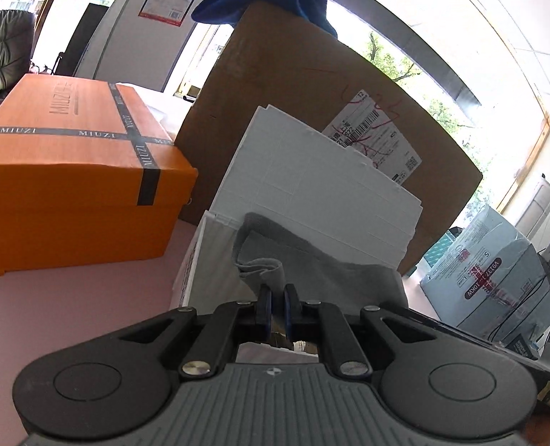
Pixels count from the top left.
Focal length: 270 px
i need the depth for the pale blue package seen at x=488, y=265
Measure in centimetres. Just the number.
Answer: 44.6
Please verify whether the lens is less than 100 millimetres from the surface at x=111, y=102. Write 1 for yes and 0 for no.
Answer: 0
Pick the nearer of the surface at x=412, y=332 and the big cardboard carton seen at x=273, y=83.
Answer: surface at x=412, y=332
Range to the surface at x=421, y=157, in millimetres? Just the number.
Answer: 311
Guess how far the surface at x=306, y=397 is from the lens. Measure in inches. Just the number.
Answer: 1.9
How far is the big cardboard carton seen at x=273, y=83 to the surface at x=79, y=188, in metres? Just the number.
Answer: 0.211
